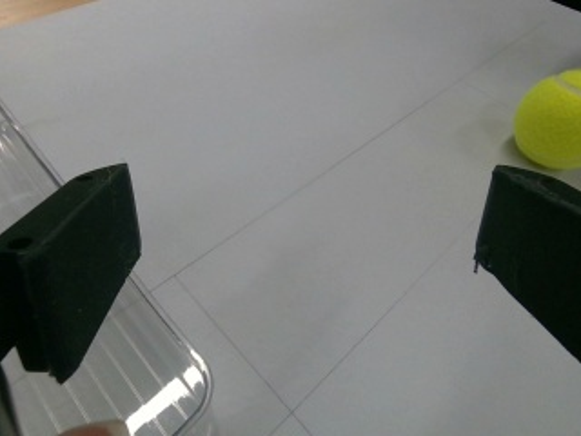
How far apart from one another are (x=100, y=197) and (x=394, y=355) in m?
0.17

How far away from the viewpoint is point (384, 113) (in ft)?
1.04

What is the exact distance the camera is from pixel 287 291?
0.21 m

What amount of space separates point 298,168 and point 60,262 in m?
0.21

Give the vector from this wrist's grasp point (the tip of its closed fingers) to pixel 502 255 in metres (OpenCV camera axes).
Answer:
(0.045, 0.013, -0.019)

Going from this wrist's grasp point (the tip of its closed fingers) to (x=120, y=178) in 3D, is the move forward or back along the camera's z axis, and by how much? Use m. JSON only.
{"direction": "back", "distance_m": 0.019}

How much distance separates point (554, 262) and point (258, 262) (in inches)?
6.40

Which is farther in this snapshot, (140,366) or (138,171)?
(138,171)

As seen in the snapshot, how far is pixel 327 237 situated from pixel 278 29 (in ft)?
0.79

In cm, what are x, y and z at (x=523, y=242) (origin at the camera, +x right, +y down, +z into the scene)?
(4.9, 0.5, 8.3)

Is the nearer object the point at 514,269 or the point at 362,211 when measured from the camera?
the point at 514,269

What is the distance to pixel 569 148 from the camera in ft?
0.86

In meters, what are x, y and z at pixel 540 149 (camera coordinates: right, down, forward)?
(0.174, -0.047, 0.276)

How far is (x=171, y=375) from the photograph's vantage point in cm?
18.2

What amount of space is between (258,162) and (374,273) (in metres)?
0.11

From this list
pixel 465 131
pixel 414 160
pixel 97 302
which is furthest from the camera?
pixel 465 131

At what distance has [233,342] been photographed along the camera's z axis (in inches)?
7.63

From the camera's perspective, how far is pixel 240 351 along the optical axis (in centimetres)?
19.1

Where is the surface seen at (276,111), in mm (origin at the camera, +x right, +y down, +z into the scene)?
(-11, -82, 304)

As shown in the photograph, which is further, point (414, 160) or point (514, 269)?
point (414, 160)

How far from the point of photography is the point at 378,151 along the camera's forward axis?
290mm

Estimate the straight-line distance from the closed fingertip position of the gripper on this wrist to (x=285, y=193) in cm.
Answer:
14.7

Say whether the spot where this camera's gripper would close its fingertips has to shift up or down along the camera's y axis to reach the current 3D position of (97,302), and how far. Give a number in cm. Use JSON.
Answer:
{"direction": "down", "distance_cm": 2.2}

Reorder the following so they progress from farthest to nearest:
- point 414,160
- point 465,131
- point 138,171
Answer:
point 465,131 → point 414,160 → point 138,171

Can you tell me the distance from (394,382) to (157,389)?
11.2cm

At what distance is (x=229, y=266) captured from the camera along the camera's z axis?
0.22 meters

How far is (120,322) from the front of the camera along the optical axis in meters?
0.19
